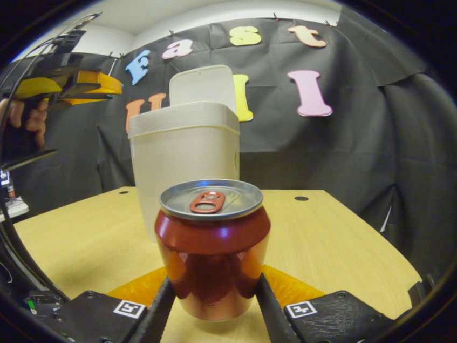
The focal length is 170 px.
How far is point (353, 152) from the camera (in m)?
0.574
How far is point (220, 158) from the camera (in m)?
0.285
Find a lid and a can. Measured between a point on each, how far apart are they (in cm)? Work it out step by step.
Lid: at (211, 199), depth ≈ 9.4 cm
Can: at (211, 221), depth ≈ 7.6 cm
Difference across the image ≈ 1.0 cm
Depth difference = 9.4 - 7.6 = 1.8 cm
Total distance = sqrt(difference across the image^2 + depth difference^2) = sqrt(1.0^2 + 1.8^2) = 2.1 cm
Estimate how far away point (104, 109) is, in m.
0.942
